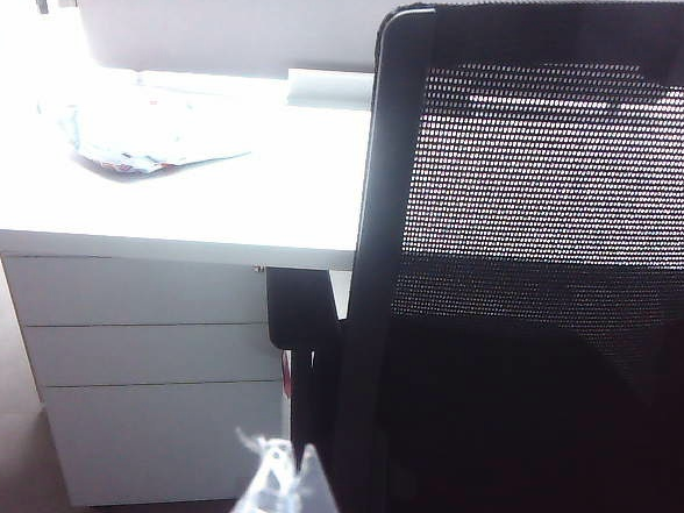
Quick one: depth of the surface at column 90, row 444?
101.3 cm
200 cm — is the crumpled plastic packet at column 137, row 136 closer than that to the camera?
Yes
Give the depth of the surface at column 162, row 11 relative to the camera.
105.3 cm
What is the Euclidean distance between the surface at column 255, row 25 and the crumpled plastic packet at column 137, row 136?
49.1 cm
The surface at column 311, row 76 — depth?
103.6 cm
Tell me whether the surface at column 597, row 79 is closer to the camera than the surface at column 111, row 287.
Yes
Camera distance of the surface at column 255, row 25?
106.0 cm
